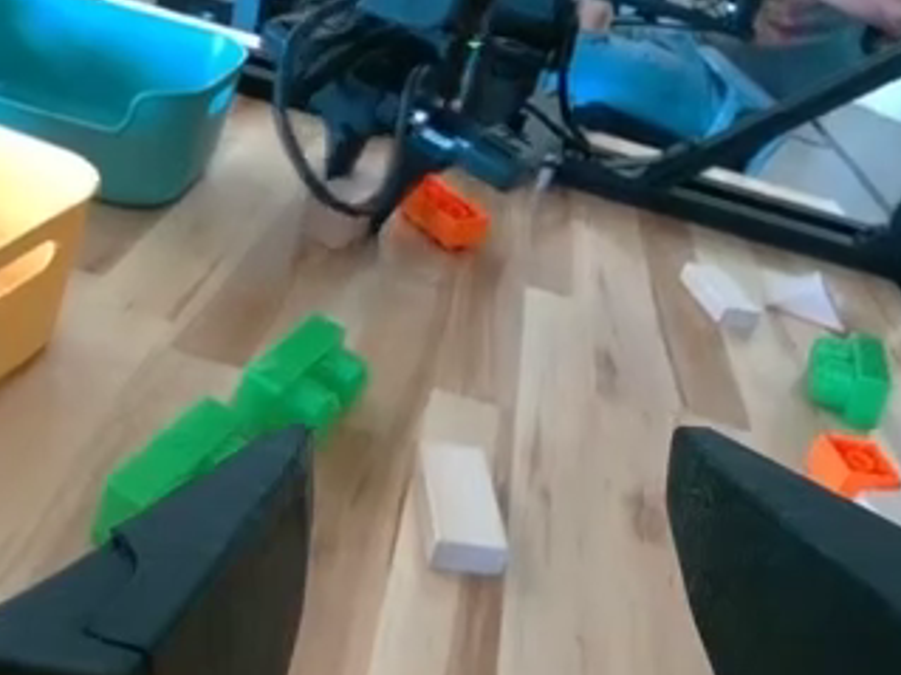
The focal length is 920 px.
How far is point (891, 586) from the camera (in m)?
0.069
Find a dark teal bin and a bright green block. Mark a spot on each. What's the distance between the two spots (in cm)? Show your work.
Dark teal bin: at (83, 69), depth ≈ 63.4 cm
Bright green block: at (300, 385), depth ≈ 39.0 cm
Difference across the image ≈ 27.3 cm
Depth difference = 63.4 − 39.0 = 24.4 cm
Straight-line distance = √(difference across the image² + depth difference²) = √(27.3² + 24.4²) = 36.6 cm
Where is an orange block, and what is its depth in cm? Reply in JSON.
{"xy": [854, 470], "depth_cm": 44.6}
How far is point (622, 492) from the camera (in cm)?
42.6
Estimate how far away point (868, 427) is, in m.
0.530
